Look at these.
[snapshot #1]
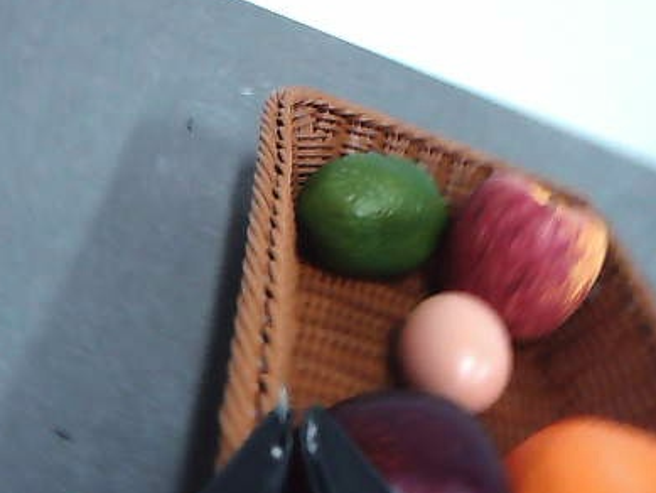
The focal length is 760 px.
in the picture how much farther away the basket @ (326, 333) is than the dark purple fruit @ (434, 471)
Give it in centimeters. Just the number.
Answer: 12.7
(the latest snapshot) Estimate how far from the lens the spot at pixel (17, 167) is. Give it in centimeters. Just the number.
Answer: 35.3
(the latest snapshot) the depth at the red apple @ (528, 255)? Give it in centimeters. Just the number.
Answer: 34.3
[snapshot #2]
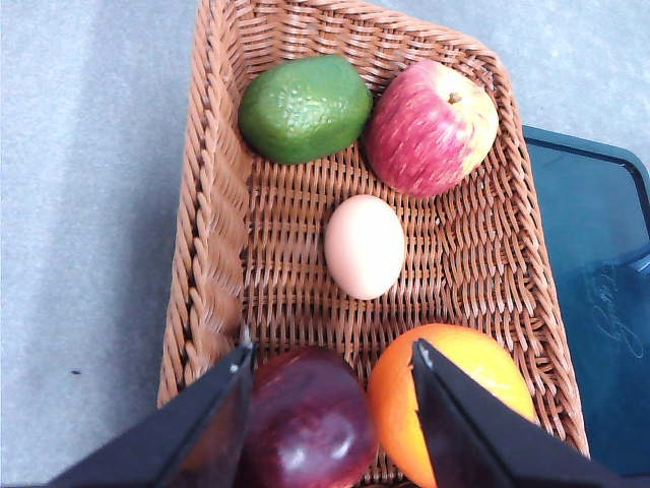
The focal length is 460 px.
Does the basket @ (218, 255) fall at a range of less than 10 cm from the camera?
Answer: no
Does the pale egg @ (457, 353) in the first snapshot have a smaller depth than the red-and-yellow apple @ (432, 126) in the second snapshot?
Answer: no
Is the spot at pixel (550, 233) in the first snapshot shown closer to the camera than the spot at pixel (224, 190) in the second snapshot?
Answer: no
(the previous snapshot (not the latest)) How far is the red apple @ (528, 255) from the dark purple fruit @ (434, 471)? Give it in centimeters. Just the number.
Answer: 16.4
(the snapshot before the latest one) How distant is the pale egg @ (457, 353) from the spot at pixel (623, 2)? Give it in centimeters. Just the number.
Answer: 53.2
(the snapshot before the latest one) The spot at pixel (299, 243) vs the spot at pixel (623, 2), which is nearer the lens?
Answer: spot at pixel (299, 243)
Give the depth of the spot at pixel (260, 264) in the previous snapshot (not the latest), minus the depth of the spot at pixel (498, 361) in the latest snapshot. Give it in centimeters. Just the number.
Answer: 3.9
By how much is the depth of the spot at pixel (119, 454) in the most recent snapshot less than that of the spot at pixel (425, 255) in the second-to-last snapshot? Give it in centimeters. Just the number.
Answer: 29.4
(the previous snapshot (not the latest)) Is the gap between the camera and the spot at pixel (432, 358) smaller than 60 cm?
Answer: yes
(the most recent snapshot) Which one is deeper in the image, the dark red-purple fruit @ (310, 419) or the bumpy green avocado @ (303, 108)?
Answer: bumpy green avocado
